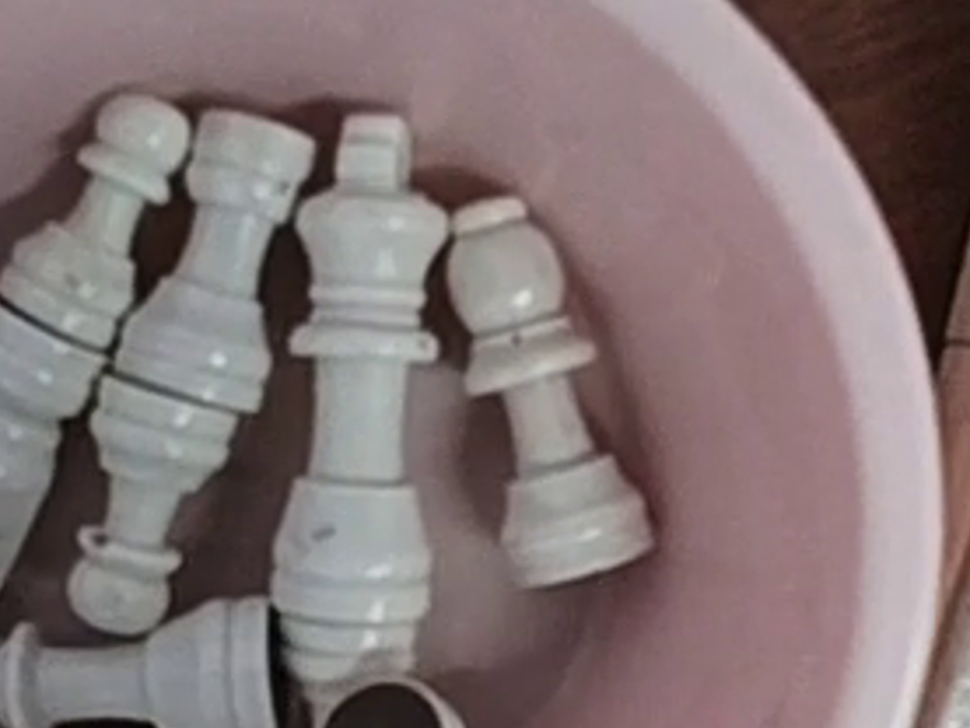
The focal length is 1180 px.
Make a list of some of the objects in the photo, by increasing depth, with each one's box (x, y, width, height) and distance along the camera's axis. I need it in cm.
1. white chess piece: [67, 108, 245, 526]; 12.3 cm
2. white chess piece: [270, 116, 178, 577]; 12.4 cm
3. white chess piece: [445, 196, 210, 392]; 12.6 cm

